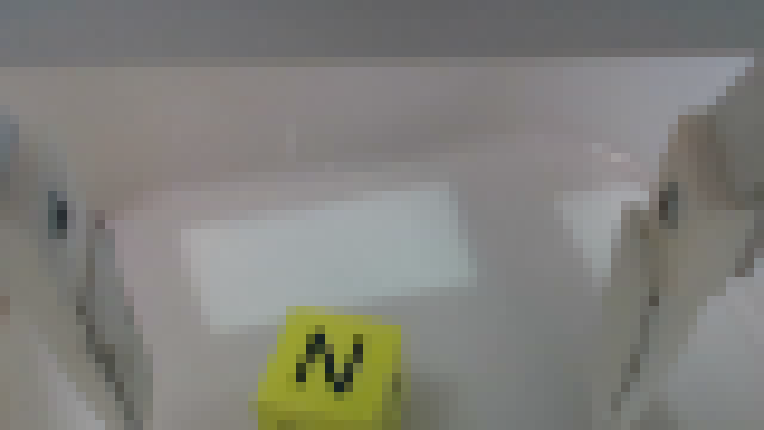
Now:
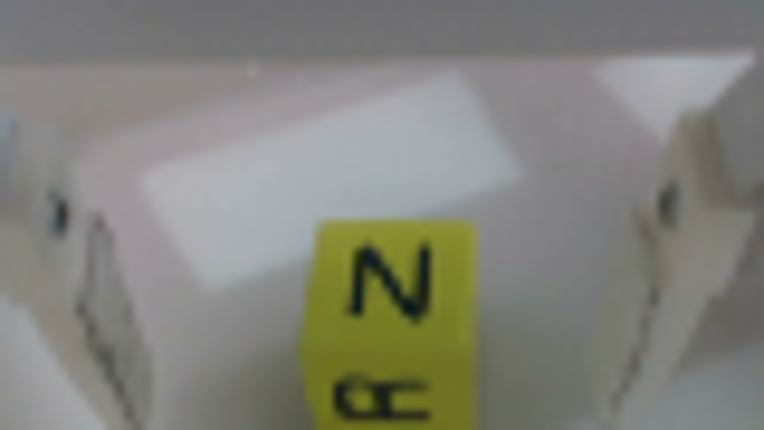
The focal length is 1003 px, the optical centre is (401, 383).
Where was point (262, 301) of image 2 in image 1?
[248, 350]
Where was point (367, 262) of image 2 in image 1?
[318, 344]
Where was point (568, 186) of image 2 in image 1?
[502, 294]
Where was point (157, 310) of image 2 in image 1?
[168, 345]
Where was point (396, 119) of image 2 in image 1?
[383, 217]
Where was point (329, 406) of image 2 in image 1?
out of view
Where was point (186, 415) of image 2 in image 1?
out of view
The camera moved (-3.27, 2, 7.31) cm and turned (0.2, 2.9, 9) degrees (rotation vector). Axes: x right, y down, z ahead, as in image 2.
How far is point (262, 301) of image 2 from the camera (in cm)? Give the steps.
Match in image 1: (248, 350)
Lens distortion: small
Without the rotation = (248, 350) rotated by (-0.2, -2.9, -9) degrees = (193, 382)
Disparity in y = 382 - 301 = 81 px
Pixels from centre = 382 - 383 = -1 px
Depth = (focal length * move down - pixels from centre * move ahead) / disparity = (1003 * 2 - (-1) * 7.31) / 81 = (2006 - (-7.31)) / 81 = 2013.31 / 81 = 24.9 cm
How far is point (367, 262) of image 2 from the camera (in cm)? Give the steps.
Match in image 1: (318, 344)
Lens distortion: small
Without the rotation = (318, 344) rotated by (-0.2, -2.9, -9) degrees = (262, 365)
Disparity in x = 262 - 367 = -105 px
Pixels from centre = 262 - 401 = -139 px
Depth = (focal length * move right - pixels from centre * move ahead) / disparity = (1003 * (-3.27) - (-139) * 7.31) / (-105) = (-3279.81 - (-1016.09)) / (-105) = -2263.72 / (-105) = 21.6 cm
